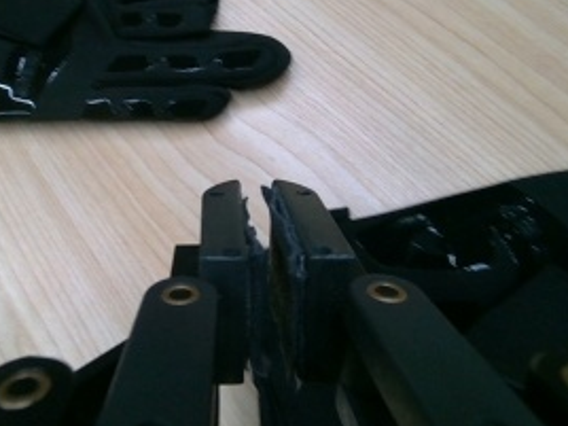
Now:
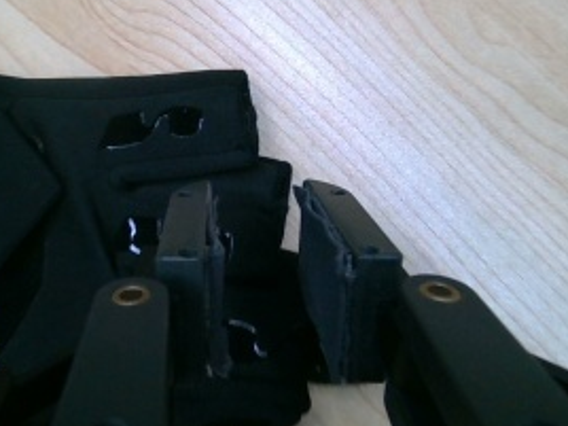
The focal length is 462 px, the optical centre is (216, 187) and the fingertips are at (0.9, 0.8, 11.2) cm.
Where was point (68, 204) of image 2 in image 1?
[87, 9]
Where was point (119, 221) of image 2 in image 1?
[119, 15]
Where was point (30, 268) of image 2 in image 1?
[65, 48]
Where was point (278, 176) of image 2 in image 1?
out of view
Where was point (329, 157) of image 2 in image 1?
out of view
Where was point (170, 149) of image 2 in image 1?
out of view
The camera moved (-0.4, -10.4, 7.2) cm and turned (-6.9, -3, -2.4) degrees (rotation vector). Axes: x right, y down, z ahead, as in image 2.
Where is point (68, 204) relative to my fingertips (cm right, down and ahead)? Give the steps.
In image 1: (87, 9)
Lens distortion: small
Corrected for the turn = (87, 9) rotated by (6.9, 3, 2.4) degrees = (115, -61)
Shift in y = -61 - 204 = -265 px
Pixels from centre = -61 - 187 = -248 px
Depth = (focal length * move down - pixels from centre * move ahead) / shift = (462 * (-10.4) - (-248) * 7.2) / (-265) = (-4804.8 - (-1785.6)) / (-265) = -3019.2 / (-265) = 11.4 cm
Right of the camera = (x - centre x) * depth / focal length = (68 - 216) * 11.4 / 462 = -3.7 cm
Down from the camera = (y - centre y) * depth / focal length = (204 - 187) * 11.4 / 462 = 0.4 cm
Offset = (right, down, depth) - fingertips = (-3.7, 0.4, 11.4) - (0.9, 0.8, 11.2) = (-4.6, -0.4, 0.2) cm
Between the fingers? maybe
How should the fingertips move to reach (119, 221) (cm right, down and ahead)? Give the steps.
In image 1: (119, 15)
Lens distortion: small
Corrected for the turn = (119, 15) rotated by (6.9, 3, 2.4) degrees = (148, -53)
Shift in y = -53 - 221 = -274 px
Pixels from centre = -53 - 187 = -240 px
Depth = (focal length * move down - pixels from centre * move ahead) / shift = (462 * (-10.4) - (-240) * 7.2) / (-274) = (-4804.8 - (-1728)) / (-274) = -3076.8 / (-274) = 11.2 cm
Right of the camera = (x - centre x) * depth / focal length = (119 - 216) * 11.2 / 462 = -2.4 cm
Down from the camera = (y - centre y) * depth / focal length = (221 - 187) * 11.2 / 462 = 0.8 cm
Offset = (right, down, depth) - fingertips = (-2.4, 0.8, 11.2) - (0.9, 0.8, 11.2) = (-3.3, 0.0, 0.0) cm
Between the fingers? maybe
